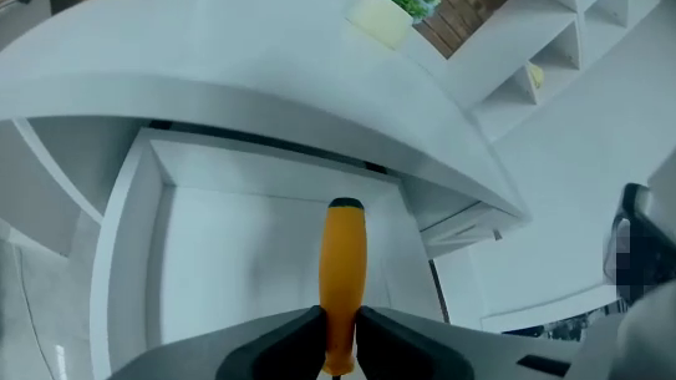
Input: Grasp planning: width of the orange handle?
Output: Around 24 mm.
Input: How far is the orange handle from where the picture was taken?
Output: Around 98 mm.
